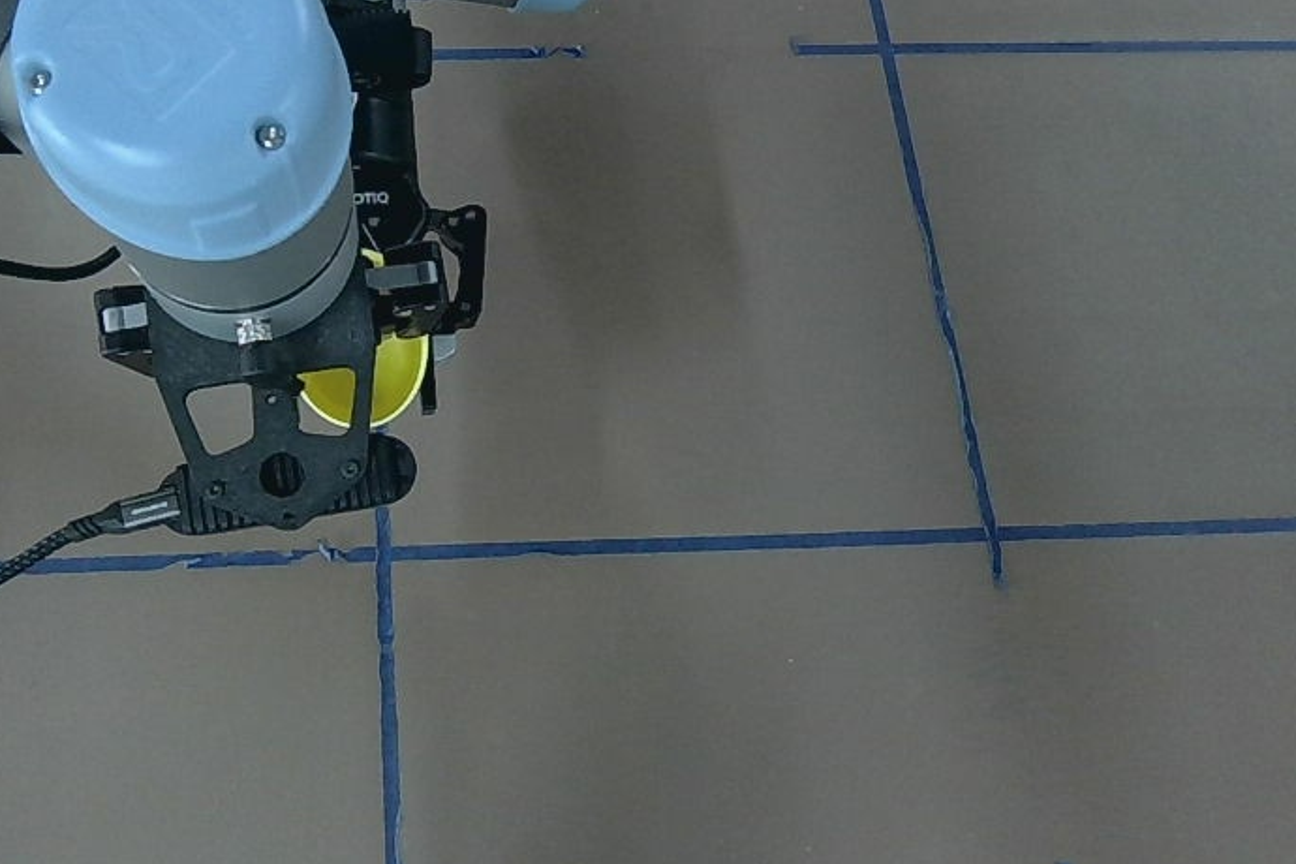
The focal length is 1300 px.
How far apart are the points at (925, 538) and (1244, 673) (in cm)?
21.1
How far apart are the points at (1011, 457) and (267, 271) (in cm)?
67.8
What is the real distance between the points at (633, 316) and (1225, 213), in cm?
46.1
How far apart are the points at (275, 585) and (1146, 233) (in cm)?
68.5
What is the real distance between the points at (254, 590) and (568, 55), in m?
0.48
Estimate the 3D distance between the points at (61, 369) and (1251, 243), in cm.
86.8
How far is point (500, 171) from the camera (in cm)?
96.2
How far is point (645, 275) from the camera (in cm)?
92.9
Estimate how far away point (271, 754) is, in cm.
78.1
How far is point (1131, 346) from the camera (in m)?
0.92
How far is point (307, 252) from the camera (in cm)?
36.8
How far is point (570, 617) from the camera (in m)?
0.82
